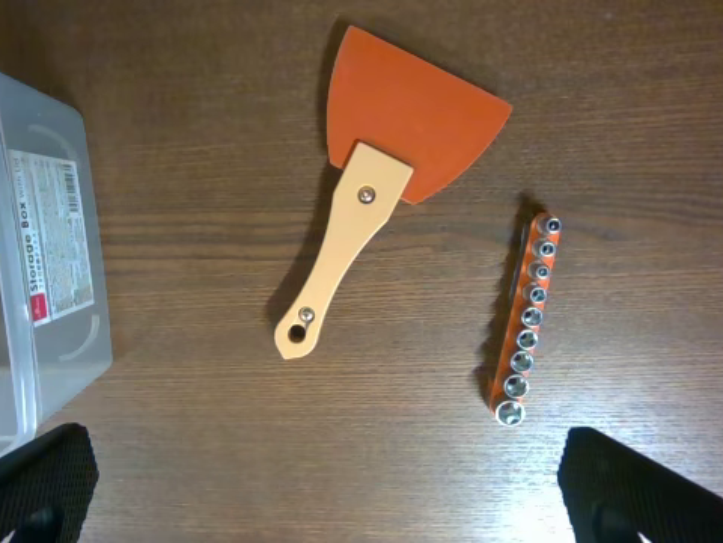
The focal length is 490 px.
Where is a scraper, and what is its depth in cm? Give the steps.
Pixel: (414, 121)
Opposite edges: (285, 358), (431, 65)
Size in pixels = √((431 − 285)² + (358 − 65)²) = 327 px
True size ≈ 18.3 cm
Depth = focal length × true size / size in pixels = 490 × 18.3 / 327 = 27.4 cm
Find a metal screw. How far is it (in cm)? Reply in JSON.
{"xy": [365, 195], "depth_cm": 27.4}
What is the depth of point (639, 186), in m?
0.275
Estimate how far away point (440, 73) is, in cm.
26.3
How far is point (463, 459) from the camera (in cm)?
30.3
